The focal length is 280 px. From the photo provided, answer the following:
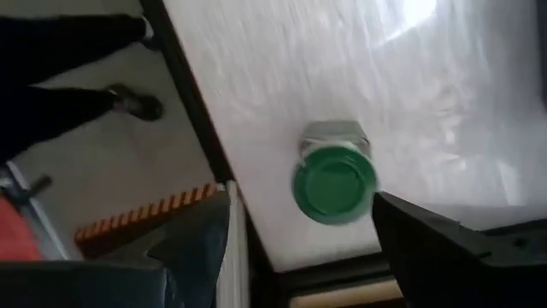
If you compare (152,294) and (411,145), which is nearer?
(152,294)

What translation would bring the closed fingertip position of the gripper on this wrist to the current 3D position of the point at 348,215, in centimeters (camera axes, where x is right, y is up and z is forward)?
(2.7, -1.3, 3.8)

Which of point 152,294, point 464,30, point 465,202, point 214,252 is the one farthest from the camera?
point 465,202

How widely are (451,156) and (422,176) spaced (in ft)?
0.089

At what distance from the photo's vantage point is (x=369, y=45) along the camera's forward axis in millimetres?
220

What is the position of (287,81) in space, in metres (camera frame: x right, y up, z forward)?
(0.009, 0.064, 0.242)

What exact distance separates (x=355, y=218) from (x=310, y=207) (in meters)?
0.024

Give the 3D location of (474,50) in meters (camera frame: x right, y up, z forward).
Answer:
(0.147, 0.078, 0.204)

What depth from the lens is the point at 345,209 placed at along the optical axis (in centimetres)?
14.6

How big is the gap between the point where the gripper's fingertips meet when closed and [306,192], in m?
0.040

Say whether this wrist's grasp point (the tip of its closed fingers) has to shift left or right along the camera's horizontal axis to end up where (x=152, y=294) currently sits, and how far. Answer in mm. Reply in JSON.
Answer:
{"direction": "left", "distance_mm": 34}

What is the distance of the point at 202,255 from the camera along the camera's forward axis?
0.077m

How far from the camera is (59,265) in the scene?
0.035 metres

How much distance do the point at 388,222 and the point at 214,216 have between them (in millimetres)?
58

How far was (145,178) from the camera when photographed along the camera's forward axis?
990mm

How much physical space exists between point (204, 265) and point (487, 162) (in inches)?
9.36

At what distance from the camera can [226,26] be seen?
0.798 ft

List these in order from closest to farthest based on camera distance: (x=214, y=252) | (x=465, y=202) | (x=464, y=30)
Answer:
(x=214, y=252) → (x=464, y=30) → (x=465, y=202)

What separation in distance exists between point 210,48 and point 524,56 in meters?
0.246

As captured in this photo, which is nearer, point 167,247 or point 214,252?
point 167,247

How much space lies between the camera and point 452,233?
2.77 inches

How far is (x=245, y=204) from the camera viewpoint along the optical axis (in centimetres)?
28.1

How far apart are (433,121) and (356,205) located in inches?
4.98

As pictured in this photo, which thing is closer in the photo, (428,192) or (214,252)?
(214,252)

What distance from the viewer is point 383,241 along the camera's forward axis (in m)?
0.098

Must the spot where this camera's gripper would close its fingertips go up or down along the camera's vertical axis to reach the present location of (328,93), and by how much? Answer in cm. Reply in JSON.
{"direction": "up", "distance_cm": 7.1}

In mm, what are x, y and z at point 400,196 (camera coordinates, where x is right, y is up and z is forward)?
(108, -36, 243)
